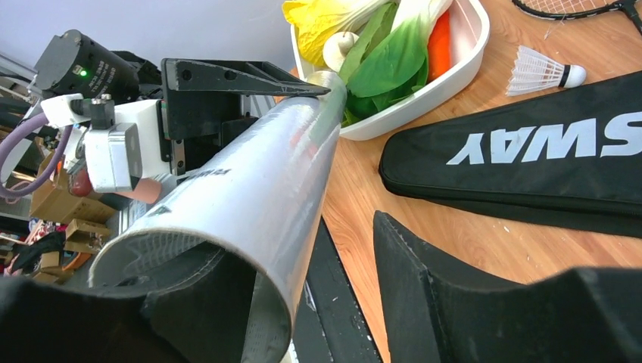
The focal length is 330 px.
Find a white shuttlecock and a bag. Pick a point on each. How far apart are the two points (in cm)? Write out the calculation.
White shuttlecock: pixel (540, 73), depth ≈ 38.3 cm
Bag: pixel (534, 162), depth ≈ 37.5 cm
Gap in the image plane ≈ 10.7 cm
Depth gap = 38.3 - 37.5 = 0.8 cm
Distance = √(gap in the image plane² + depth gap²) = √(10.7² + 0.8²) = 10.7 cm
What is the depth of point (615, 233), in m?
0.321
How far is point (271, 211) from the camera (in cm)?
11.3
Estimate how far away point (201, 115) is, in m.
0.265
